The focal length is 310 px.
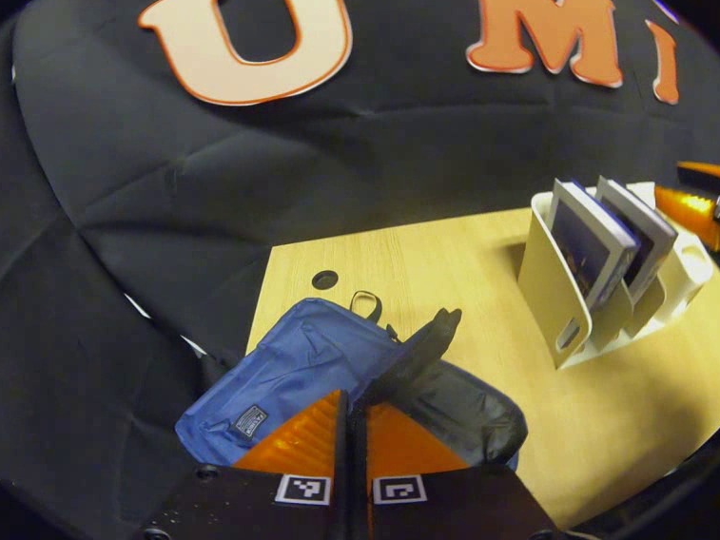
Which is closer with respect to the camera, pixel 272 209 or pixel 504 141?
pixel 504 141

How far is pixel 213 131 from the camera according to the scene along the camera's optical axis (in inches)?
16.72

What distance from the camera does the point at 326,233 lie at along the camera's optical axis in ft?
2.283

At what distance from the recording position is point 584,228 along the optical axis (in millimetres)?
320

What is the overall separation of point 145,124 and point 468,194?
662mm

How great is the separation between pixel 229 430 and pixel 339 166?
510mm

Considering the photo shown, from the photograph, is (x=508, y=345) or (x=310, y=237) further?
(x=310, y=237)

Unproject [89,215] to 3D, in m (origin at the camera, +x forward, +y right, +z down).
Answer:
(0.457, -0.585, -0.135)

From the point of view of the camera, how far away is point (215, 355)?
86.6cm

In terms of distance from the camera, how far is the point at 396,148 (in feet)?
1.652

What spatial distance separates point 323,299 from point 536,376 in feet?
1.181

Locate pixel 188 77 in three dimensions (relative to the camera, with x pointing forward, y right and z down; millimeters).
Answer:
(324, -260, -341)

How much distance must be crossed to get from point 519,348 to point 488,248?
262 millimetres

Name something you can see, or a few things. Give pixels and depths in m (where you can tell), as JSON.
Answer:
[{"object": "blue schoolbag", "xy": [292, 373], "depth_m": 0.359}, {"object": "wooden table", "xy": [620, 420]}]

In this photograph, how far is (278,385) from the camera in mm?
346

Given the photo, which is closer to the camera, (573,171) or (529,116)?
(529,116)

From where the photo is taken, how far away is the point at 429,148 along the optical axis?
0.504 m

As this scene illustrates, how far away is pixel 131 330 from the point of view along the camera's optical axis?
567mm
